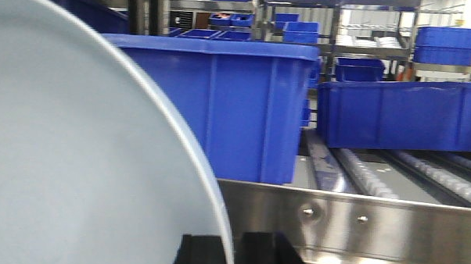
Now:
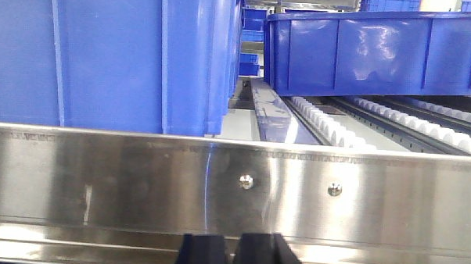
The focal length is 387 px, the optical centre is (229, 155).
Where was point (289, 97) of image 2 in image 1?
[338, 148]
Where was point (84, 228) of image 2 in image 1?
hidden
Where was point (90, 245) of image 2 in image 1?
hidden
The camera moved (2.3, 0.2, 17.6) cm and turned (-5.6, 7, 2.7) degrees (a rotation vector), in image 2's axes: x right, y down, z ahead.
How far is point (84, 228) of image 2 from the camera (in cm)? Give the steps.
Same point in image 1: hidden, so can't triangulate
Depth by eye ≈ 26.1 cm
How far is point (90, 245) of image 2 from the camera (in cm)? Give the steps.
Same point in image 1: hidden, so can't triangulate
Depth by eye ≈ 26.5 cm
